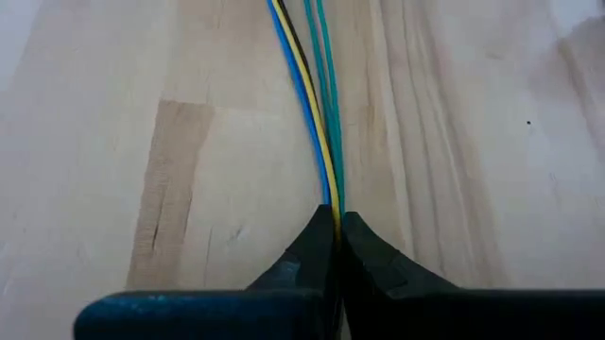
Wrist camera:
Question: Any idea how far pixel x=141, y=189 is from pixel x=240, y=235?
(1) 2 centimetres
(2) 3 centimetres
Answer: 2

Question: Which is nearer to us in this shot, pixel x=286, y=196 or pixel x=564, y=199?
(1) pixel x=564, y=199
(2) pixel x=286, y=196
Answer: 2

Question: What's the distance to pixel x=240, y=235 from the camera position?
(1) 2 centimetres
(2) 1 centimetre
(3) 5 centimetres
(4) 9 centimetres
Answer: 4

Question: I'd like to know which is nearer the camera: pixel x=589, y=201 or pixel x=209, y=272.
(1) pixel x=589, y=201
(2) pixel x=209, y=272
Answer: 2

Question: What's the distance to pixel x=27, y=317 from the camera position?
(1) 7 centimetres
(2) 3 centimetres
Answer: 1

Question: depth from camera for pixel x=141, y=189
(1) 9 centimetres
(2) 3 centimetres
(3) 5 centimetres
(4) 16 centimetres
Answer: 1

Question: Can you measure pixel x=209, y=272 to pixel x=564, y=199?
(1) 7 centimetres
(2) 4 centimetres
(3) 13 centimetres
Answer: 3

